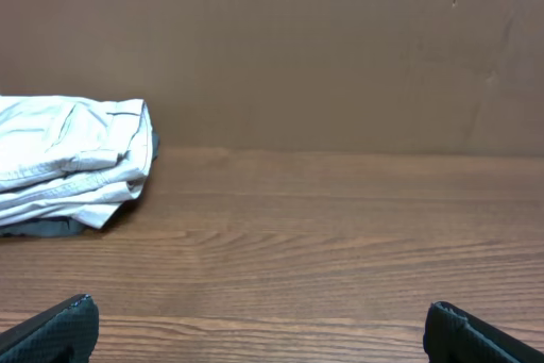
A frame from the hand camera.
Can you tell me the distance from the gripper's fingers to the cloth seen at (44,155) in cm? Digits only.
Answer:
38.7
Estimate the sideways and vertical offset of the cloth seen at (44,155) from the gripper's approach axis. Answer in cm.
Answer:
left 24.7, down 6.0
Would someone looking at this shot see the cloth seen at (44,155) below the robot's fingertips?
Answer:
no
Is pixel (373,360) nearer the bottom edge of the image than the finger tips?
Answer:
yes
